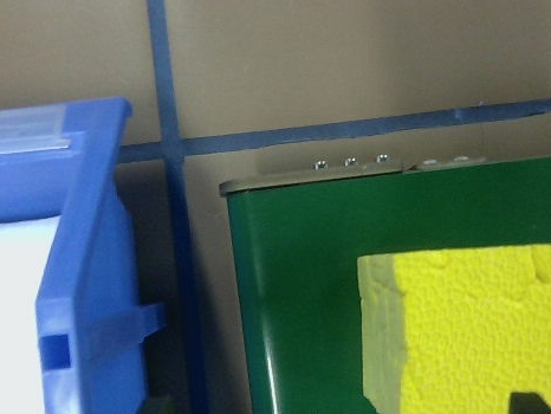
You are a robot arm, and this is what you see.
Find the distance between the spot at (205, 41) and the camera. about 328mm
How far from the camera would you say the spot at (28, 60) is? about 330mm
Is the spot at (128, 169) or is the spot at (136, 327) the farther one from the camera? the spot at (128, 169)
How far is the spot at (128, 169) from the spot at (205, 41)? about 88mm
